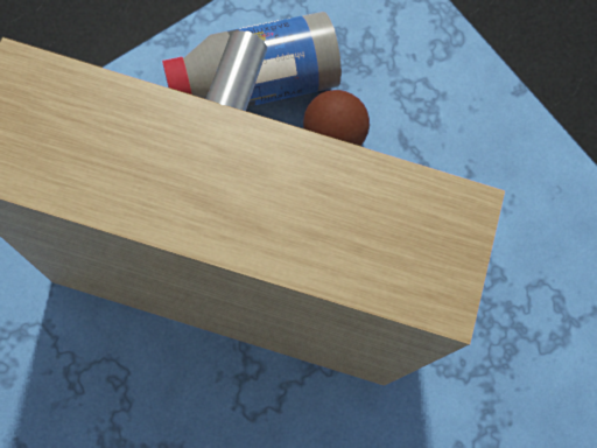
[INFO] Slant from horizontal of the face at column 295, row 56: 27°
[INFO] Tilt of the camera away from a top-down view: 17°
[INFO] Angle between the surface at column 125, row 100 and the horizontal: 0°
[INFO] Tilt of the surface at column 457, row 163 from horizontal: 0°
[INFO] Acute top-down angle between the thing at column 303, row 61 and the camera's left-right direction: 15°
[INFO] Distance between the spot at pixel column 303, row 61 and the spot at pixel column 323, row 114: 3.6 cm
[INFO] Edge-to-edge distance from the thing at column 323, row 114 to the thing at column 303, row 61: 0.4 cm
